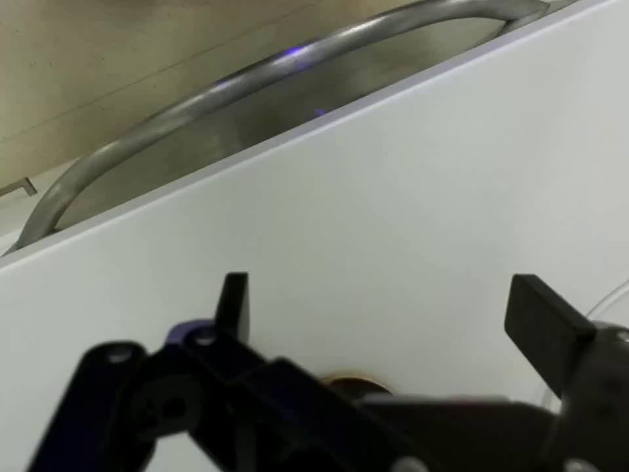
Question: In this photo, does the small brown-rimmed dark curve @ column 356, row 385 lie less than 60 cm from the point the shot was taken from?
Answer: Yes.

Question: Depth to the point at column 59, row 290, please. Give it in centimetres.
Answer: 38.7 cm.

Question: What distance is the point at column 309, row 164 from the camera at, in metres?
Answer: 0.394 m.

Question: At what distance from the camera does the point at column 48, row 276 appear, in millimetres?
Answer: 380 mm.

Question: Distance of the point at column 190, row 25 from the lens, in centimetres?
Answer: 105.9 cm.

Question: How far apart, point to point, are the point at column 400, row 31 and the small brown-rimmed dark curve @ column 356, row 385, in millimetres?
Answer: 336 mm.

